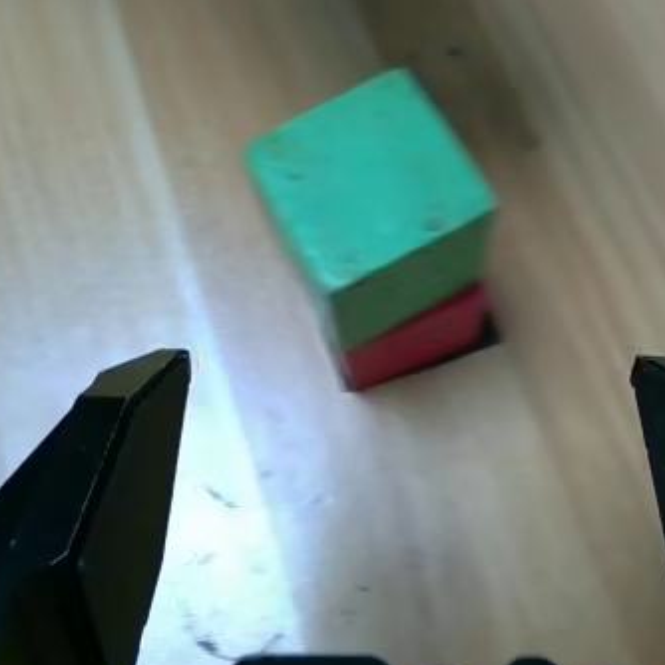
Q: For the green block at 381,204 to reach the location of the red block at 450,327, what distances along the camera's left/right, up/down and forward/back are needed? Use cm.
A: right 2.1, down 2.6, forward 4.3
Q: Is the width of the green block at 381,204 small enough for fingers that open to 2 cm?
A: no
